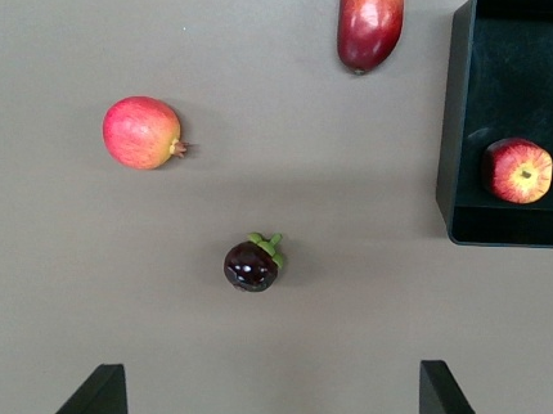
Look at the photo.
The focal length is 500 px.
### What is the projected distance from the fingertips to the apple at (516, 167) along the approach direction, in centimeters?
35.1

### Based on the wrist camera, what up or down move of the end effector aligns it with the apple at (516, 167), in centimeters?
up by 5.0

### I need to center on the apple at (516, 167). Shift left or right?
right

